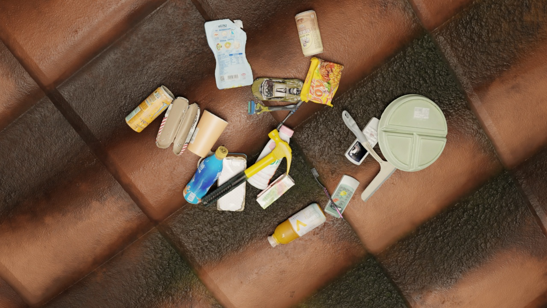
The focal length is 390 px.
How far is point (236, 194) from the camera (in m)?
1.144
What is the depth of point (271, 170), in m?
1.125
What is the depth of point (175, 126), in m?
1.089
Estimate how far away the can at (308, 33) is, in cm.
109.4
